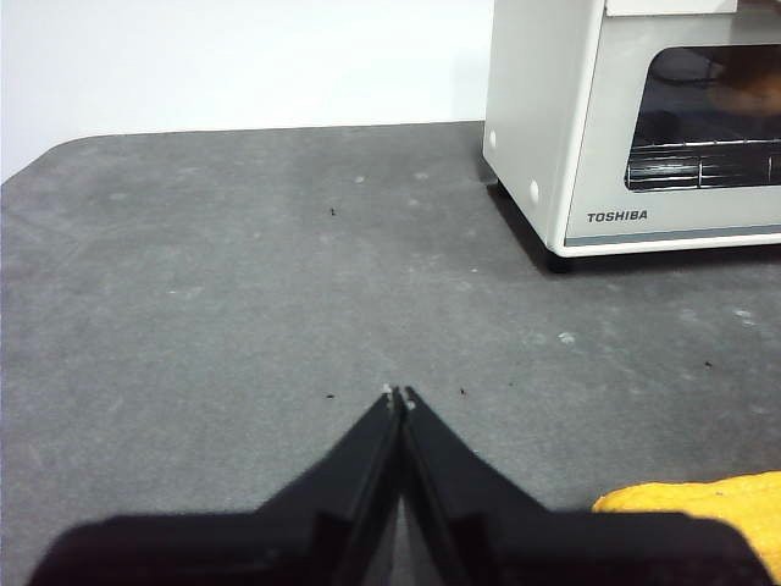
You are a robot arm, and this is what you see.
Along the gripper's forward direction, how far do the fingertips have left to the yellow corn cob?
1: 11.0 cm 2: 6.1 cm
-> 2: 6.1 cm
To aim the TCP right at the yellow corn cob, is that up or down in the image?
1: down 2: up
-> 1: down
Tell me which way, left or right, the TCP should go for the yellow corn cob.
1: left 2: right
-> 2: right
